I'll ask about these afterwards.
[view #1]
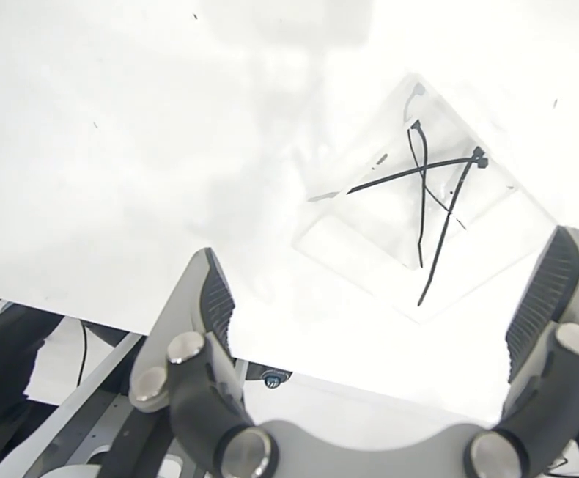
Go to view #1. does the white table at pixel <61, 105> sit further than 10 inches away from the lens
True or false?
false
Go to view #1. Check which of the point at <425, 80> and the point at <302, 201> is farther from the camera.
point at <302, 201>
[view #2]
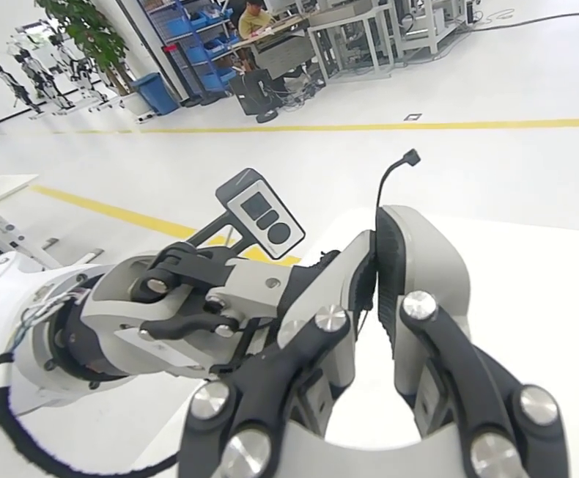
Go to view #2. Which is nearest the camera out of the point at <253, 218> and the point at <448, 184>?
point at <253, 218>
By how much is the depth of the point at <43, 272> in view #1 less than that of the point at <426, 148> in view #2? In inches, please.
69.4
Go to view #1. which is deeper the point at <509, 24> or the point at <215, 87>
point at <215, 87>
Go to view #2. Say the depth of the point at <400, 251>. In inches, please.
3.9
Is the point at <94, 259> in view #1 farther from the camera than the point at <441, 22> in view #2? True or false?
false
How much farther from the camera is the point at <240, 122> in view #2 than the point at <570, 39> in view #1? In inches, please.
152.4
